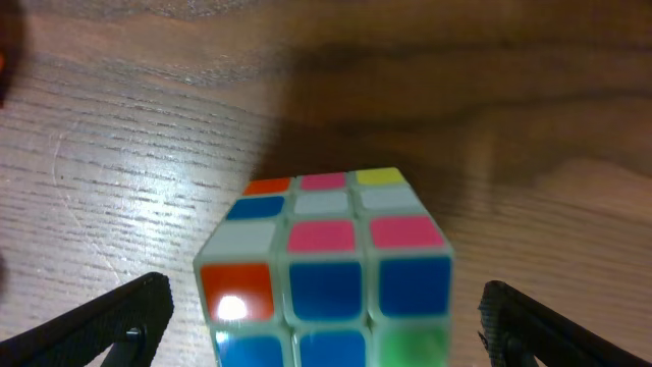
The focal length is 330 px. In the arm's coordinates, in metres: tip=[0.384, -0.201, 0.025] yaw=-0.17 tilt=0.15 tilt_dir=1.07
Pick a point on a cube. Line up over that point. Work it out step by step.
Cube: at (331, 347)
Going straight down, the gripper lands at: (322, 303)
Error right in the image ≈ 0.001 m
Error up in the image ≈ 0.004 m
Image right, in the arm's axes = (cos(yaw), sin(yaw)) = (cos(-0.17), sin(-0.17)) = (0.986, -0.169)
Image up, in the arm's axes = (-sin(yaw), cos(yaw)) = (0.169, 0.986)
Move = error right * image right + error up * image up = 0.001 * (0.986, -0.169) + 0.004 * (0.169, 0.986) = (0.002, 0.004) m
Goal = tip + move = (0.384, -0.201) + (0.002, 0.004) = (0.386, -0.197) m
Distance to move = sqrt(0.002^2 + 0.004^2) = 0.004 m
Lined up before moving (within 0.02 m)? 0.004 < 0.02, so yes
